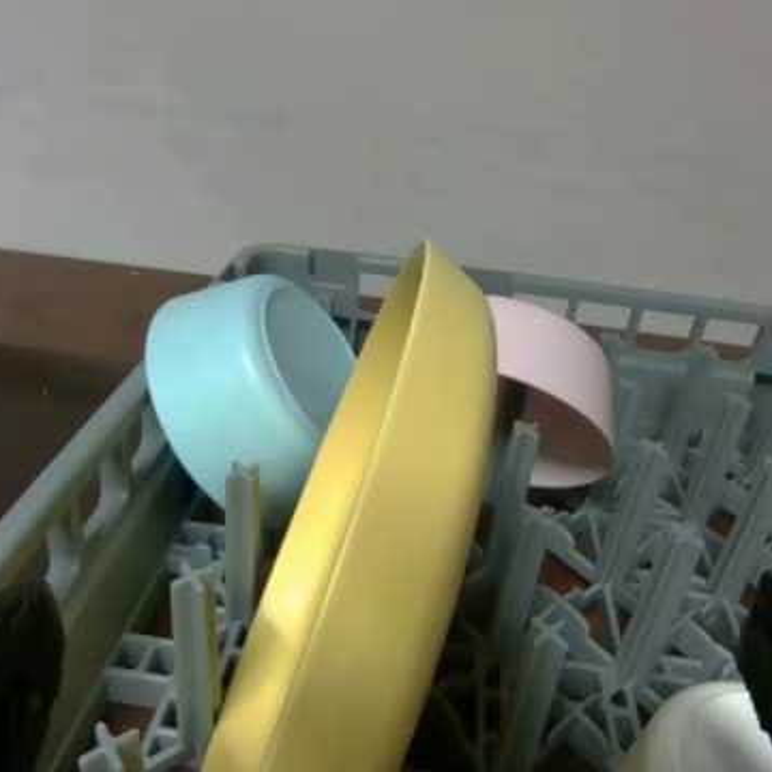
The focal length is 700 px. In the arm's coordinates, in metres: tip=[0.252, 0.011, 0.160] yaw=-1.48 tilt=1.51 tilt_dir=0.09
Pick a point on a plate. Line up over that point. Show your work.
Plate: at (378, 535)
Going straight down, the gripper lands at: (379, 731)
Gap right in the picture ≈ -0.002 m
Gap up in the picture ≈ 0.021 m
Picture right, in the arm's axes = (cos(yaw), sin(yaw)) = (cos(-1.48), sin(-1.48)) = (0.091, -0.996)
Picture up, in the arm's axes = (-sin(yaw), cos(yaw)) = (0.996, 0.091)
Move = gap right × picture right + gap up × picture up = -0.002 × (0.091, -0.996) + 0.021 × (0.996, 0.091) = (0.021, 0.004) m
New position = tip + move = (0.252, 0.011) + (0.021, 0.004) = (0.273, 0.015) m
Length of the move = √(0.021² + 0.004²) = 0.021 m
Lined up to begin with (within 0.02 m)? 0.021 ≥ 0.02, so no
